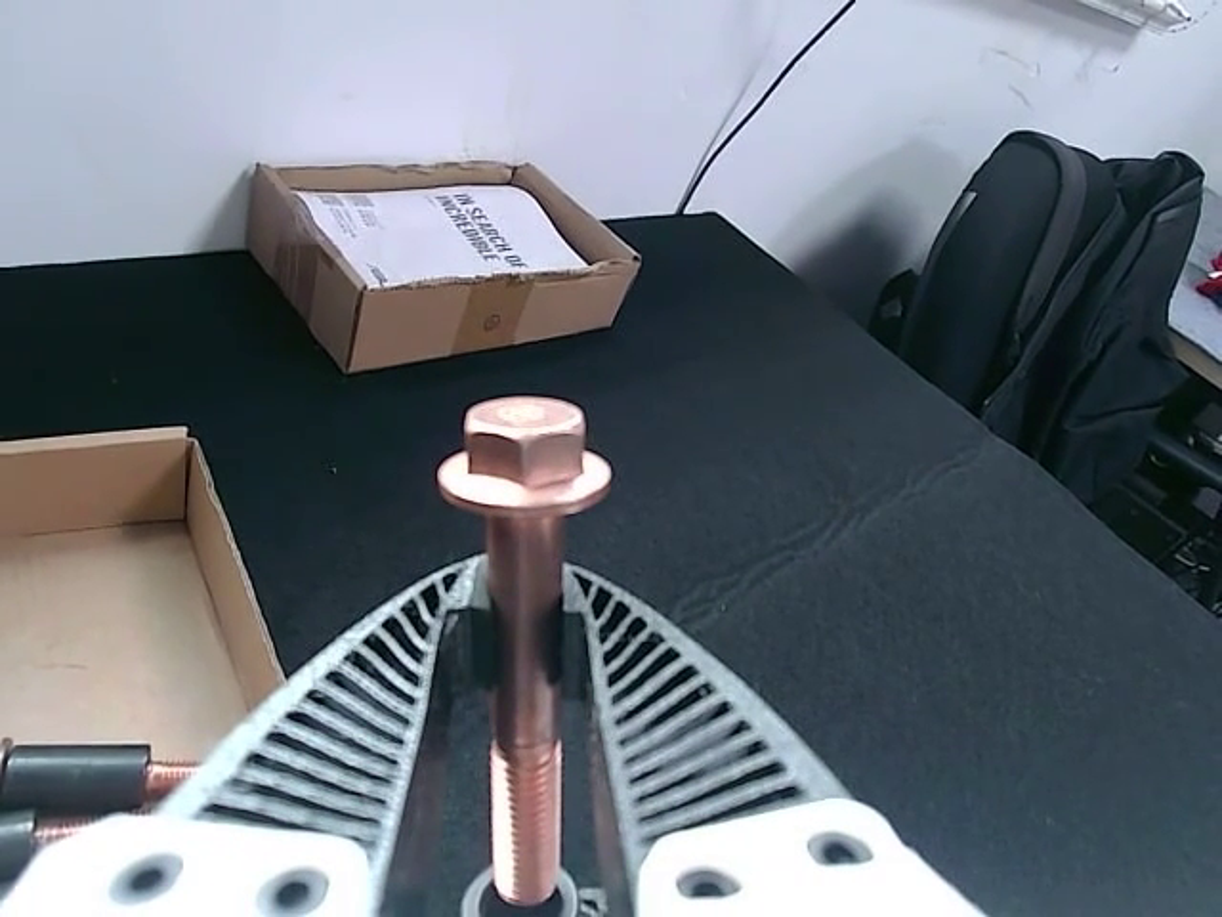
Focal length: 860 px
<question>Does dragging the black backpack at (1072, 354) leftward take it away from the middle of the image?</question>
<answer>No.</answer>
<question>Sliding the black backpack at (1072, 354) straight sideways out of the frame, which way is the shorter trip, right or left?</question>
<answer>Right.</answer>
